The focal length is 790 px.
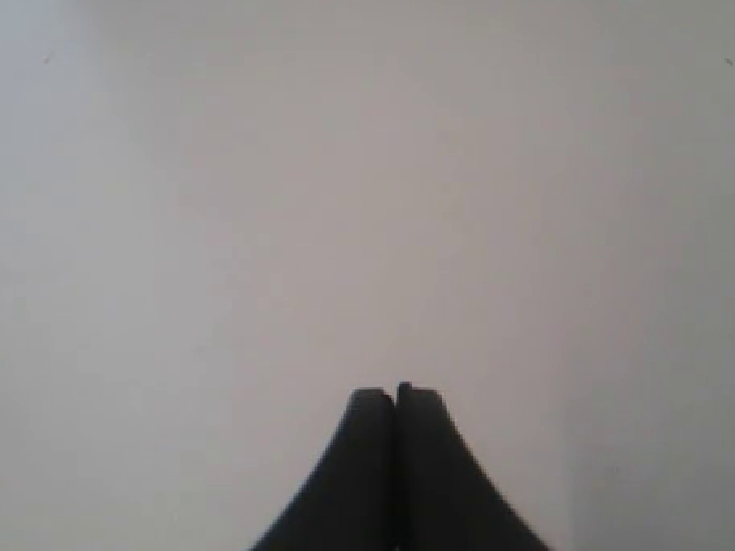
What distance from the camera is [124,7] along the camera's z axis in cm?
48.9

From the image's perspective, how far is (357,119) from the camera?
380 millimetres

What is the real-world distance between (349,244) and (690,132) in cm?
15.9

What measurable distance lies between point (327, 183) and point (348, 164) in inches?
0.62

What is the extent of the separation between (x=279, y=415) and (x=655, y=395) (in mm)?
123

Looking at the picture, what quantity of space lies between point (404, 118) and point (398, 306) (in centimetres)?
12.0

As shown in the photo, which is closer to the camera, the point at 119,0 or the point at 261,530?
the point at 261,530

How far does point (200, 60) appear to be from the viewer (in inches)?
17.20

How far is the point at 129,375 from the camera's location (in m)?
0.289

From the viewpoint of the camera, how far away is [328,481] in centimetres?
9.0

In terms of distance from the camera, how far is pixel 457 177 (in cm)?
34.2

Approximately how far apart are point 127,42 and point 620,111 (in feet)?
0.920

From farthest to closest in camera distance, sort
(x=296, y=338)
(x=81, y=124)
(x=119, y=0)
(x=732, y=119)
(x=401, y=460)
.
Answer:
(x=119, y=0) → (x=81, y=124) → (x=732, y=119) → (x=296, y=338) → (x=401, y=460)

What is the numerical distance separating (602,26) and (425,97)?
0.107 meters

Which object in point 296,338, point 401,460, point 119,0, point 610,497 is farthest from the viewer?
point 119,0

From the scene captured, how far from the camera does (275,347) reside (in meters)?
0.289

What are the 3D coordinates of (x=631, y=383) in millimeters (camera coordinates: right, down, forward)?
(86, 35, 260)

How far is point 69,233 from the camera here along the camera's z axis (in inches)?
13.68

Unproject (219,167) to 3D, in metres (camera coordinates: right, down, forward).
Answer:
(-0.069, -0.050, 0.367)

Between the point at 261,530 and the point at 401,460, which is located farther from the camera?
the point at 261,530

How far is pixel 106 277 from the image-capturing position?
32.6cm

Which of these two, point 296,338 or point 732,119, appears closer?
point 296,338

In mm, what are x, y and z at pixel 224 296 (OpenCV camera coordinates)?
(-56, 8, 309)
